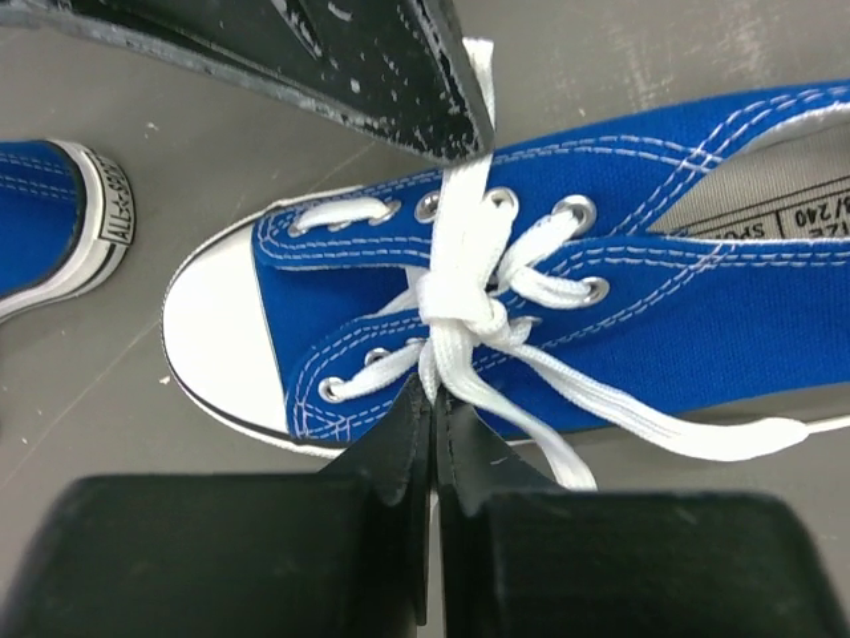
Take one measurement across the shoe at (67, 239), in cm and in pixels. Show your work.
Real size ≈ 6.8 cm
Endpoints: (67, 142), (67, 298)
Size in pixels = 298 - 142 = 156 px
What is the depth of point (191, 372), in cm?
17.6
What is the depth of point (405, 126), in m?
0.10
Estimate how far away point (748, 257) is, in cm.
10.9
